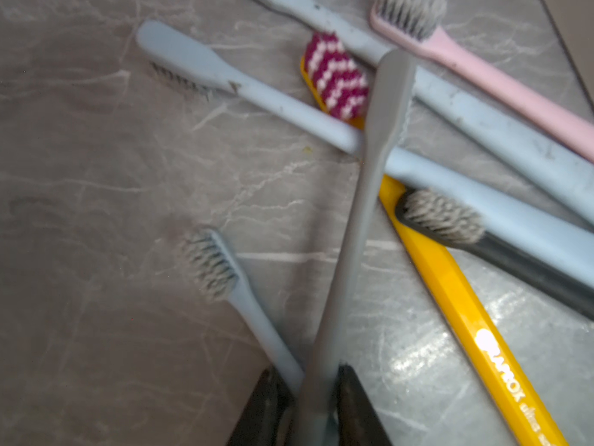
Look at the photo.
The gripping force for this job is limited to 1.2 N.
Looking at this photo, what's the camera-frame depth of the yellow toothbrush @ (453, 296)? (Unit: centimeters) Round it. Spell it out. nine centimetres
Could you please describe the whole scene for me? Several toothbrushes in light blue, grey, pink, black and yellow lie on or above a grey, marble-patterned surface. Some of them overlap, and dark gripper fingers are visible at the bottom edge around a grey toothbrush handle.
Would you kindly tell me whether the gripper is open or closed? Closed around a grey toothbrush.
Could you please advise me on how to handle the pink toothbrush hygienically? Hold the handle, avoiding the bristles.
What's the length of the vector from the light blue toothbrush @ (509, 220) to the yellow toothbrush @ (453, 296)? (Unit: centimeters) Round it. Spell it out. three centimetres
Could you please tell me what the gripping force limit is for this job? 1.2 N
